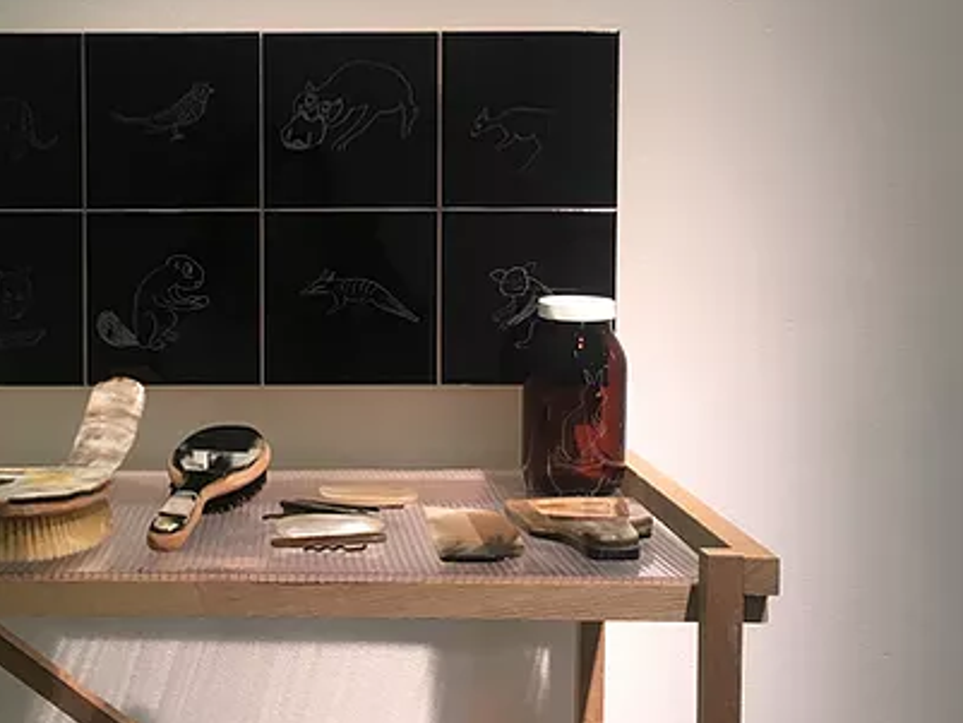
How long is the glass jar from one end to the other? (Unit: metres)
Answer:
0.15m.
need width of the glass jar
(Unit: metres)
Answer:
0.08m.
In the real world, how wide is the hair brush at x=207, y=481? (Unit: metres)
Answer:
0.06m.
